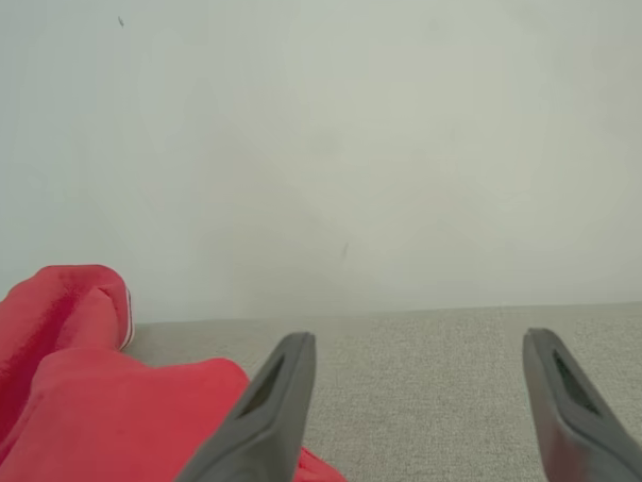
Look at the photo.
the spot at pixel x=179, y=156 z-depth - 61 cm
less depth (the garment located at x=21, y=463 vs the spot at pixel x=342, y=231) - The garment located at x=21, y=463
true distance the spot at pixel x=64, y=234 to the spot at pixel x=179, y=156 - 18 cm
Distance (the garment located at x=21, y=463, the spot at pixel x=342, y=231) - 40 cm
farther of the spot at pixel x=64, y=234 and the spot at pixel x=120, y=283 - The spot at pixel x=64, y=234
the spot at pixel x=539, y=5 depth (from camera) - 48 cm
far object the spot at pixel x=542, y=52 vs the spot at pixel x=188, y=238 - The spot at pixel x=188, y=238
